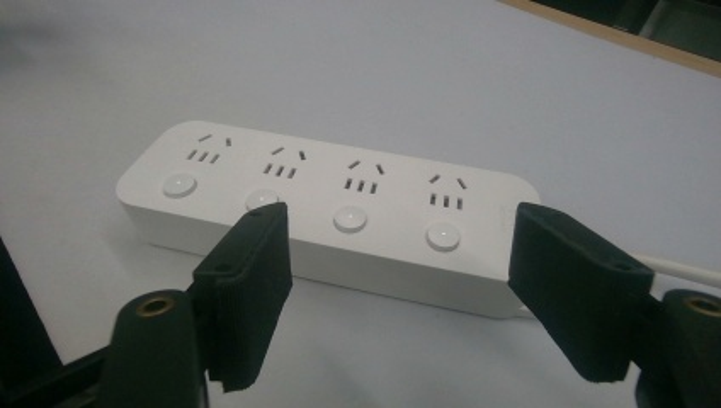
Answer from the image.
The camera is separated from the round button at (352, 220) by 0.167 m.
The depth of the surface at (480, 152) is 0.254 m.
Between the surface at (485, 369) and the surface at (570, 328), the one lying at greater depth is the surface at (485, 369).
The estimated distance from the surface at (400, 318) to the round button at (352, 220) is 0.051 m.
